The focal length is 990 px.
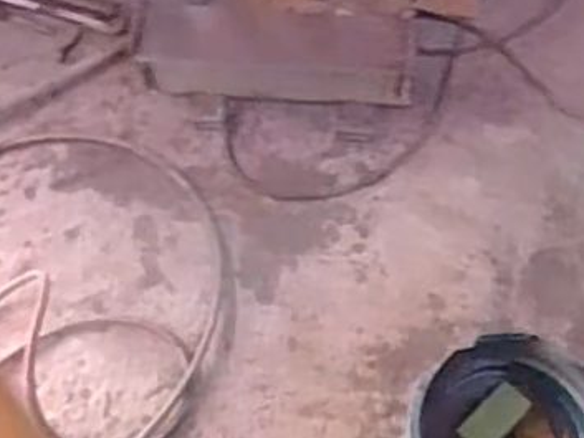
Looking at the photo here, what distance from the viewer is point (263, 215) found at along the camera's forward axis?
151.3 cm

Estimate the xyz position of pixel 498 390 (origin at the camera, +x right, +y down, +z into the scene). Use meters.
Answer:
(0.265, 0.221, 1.243)

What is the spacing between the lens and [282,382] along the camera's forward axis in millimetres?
1418

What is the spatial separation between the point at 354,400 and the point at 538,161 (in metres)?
0.468

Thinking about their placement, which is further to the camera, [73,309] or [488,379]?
[73,309]

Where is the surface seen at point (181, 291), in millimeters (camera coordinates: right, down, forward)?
(-163, 109, 1485)

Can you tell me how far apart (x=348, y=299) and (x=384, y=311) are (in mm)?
56

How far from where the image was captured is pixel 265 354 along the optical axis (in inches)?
56.52

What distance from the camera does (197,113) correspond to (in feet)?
5.116

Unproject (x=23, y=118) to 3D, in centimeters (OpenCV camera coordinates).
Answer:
(-40.5, -15.2, 156.5)

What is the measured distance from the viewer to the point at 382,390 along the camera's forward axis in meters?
1.409

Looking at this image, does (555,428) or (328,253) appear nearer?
(555,428)

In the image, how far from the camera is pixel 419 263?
146.3 centimetres

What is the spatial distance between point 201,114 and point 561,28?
0.589m

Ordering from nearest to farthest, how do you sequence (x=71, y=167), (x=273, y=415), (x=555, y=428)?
1. (x=555, y=428)
2. (x=273, y=415)
3. (x=71, y=167)

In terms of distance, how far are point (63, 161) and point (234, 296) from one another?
0.338 meters

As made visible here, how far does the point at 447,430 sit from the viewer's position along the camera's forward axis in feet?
4.139

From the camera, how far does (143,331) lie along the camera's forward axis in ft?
4.721

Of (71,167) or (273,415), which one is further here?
(71,167)

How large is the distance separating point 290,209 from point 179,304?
22.0cm

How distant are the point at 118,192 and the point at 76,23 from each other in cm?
28.7

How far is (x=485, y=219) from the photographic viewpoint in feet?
4.895

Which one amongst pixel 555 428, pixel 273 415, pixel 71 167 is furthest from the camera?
pixel 71 167
